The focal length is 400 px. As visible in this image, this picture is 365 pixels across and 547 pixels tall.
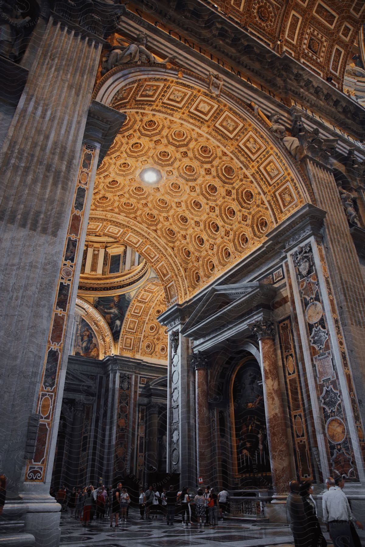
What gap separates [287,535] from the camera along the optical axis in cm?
589

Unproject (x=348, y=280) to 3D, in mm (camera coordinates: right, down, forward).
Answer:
(3680, 158, 8781)

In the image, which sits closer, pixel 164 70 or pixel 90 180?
pixel 90 180

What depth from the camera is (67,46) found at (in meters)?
6.93

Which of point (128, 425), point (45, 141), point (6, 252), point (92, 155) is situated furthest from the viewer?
point (128, 425)

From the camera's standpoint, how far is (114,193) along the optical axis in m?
13.1

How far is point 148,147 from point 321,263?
5.89m

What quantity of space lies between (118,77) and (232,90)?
3.37 meters

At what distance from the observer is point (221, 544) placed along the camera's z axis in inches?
195

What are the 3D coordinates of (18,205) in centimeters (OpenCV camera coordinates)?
(-218, -90, 528)

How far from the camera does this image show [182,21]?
32.2 ft

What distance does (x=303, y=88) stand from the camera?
38.8ft

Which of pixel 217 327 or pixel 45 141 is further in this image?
pixel 217 327

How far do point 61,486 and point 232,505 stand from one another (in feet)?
23.1

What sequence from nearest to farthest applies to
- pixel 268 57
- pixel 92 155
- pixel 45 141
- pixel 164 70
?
pixel 45 141, pixel 92 155, pixel 164 70, pixel 268 57

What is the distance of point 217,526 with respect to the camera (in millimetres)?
7633

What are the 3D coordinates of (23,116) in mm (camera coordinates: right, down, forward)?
(-2366, -2330, 5895)

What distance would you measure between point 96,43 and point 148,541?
822 centimetres

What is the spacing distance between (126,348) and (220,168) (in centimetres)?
1018

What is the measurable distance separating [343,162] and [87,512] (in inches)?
450

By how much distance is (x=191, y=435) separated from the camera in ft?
38.4

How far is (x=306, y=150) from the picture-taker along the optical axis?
10.5 m

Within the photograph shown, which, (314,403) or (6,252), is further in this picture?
(314,403)
